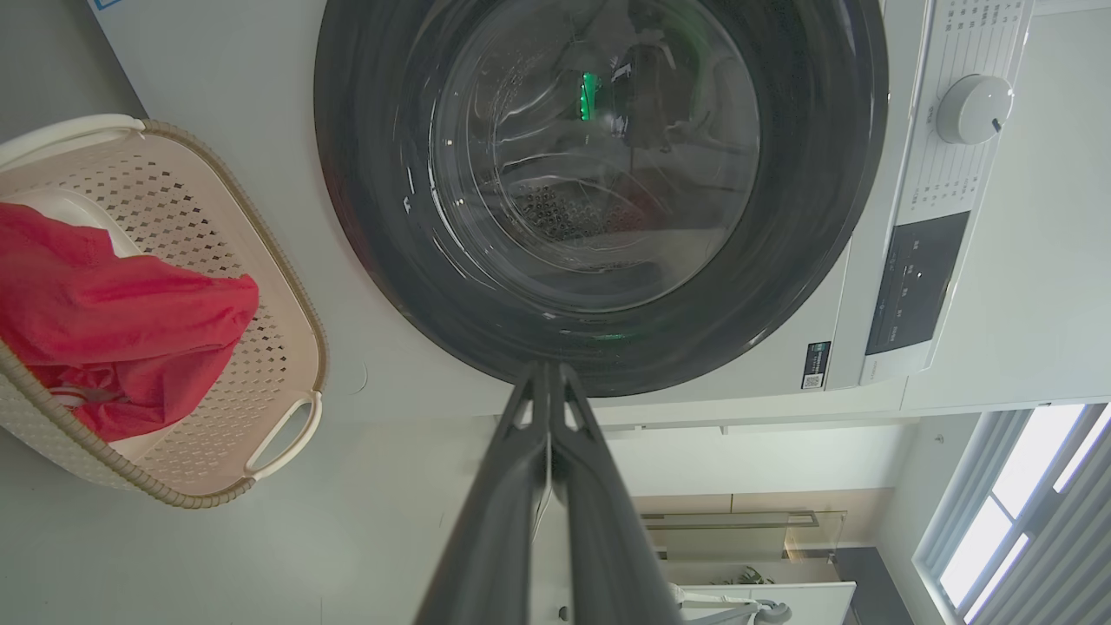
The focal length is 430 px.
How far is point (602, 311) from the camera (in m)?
0.427
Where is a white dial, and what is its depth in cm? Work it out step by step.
Position in the image: (975, 108)
Edges: (967, 144), (980, 73)
Size in pixels = sqrt((980 - 967)^2 + (144 - 73)^2) = 72 px
Actual size: about 5.2 cm
Depth = focal length * actual size / size in pixels = 430 * 5.2 / 72 = 31.1 cm
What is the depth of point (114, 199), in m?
0.344
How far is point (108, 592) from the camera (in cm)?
35.3
